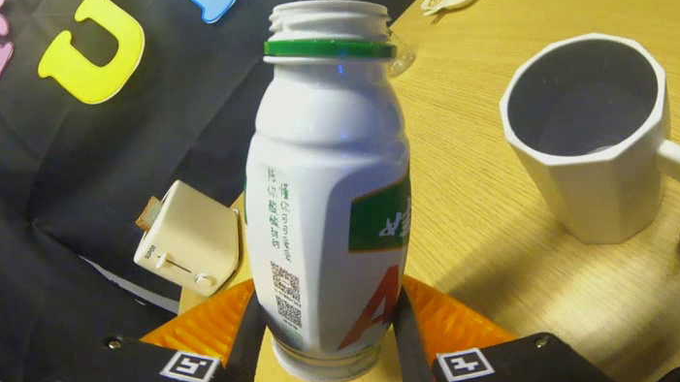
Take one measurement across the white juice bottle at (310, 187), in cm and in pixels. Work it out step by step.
Actual size ≈ 4.9 cm
Edges: (245, 187), (409, 187)
Size in pixels = 409 - 245 = 164 px
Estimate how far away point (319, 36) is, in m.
0.081
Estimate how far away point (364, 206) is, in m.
0.086
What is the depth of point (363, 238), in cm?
8.9
